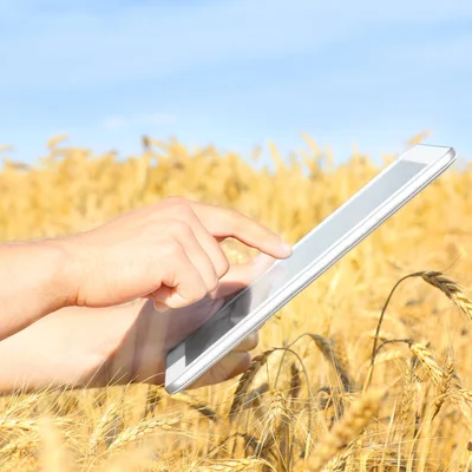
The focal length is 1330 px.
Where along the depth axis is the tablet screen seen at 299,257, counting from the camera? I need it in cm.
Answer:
85.4
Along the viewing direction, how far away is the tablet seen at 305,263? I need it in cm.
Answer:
82.8
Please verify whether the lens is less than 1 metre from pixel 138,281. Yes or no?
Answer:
yes
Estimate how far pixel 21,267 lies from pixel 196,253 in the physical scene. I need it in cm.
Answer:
10.3
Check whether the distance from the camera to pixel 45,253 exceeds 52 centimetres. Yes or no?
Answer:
yes
